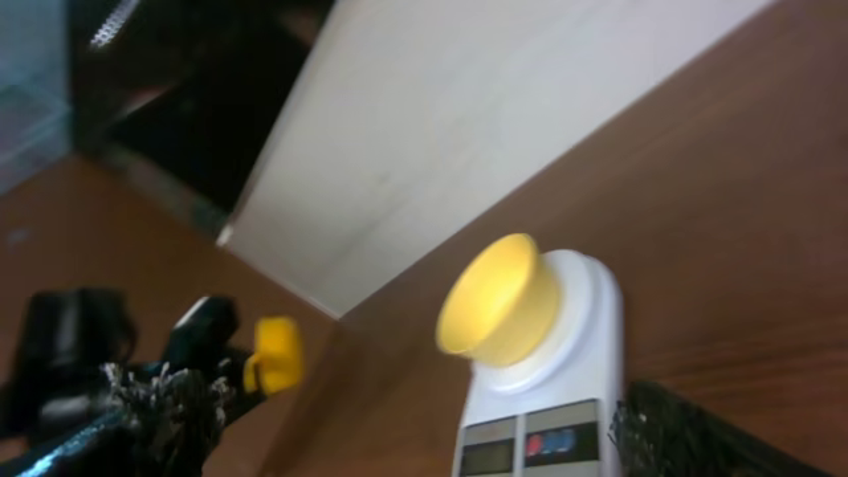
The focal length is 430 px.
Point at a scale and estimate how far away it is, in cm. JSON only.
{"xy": [543, 398], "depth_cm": 31.9}
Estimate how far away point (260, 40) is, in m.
0.670
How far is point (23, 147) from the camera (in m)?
1.010
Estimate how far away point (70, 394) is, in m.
0.339
